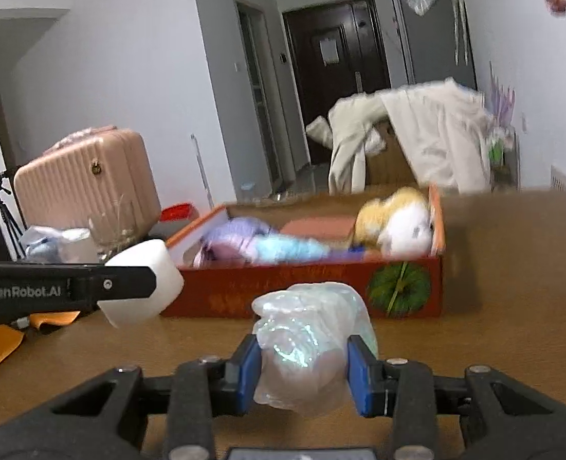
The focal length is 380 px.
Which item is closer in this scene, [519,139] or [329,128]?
[329,128]

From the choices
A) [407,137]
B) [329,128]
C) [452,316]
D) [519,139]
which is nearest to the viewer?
[452,316]

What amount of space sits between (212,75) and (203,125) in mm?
396

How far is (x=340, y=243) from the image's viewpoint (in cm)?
48.5

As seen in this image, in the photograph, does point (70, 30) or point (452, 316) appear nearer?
point (452, 316)

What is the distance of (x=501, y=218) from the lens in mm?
506

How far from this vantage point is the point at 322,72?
14.894 feet

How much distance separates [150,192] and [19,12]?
3158 millimetres

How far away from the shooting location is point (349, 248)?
0.49m

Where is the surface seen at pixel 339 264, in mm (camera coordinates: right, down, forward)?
(49, 30, 331)

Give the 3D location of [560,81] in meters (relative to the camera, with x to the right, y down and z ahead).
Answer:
(0.980, -0.555, 1.030)

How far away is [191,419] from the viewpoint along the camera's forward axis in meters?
0.07

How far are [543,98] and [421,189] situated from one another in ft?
4.11

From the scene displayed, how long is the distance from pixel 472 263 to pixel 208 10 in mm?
3080

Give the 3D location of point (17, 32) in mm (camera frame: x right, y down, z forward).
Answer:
(-2849, -2141, 2941)

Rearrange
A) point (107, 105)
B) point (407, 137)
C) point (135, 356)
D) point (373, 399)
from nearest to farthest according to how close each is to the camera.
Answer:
point (373, 399) → point (135, 356) → point (407, 137) → point (107, 105)

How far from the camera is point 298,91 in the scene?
4724mm

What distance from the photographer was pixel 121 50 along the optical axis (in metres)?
2.81

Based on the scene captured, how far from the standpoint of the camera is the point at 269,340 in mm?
135

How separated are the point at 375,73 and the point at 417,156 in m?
3.73

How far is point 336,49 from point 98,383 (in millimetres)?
4916

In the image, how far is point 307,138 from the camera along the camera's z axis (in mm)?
4961

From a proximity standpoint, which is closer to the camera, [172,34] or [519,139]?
[519,139]
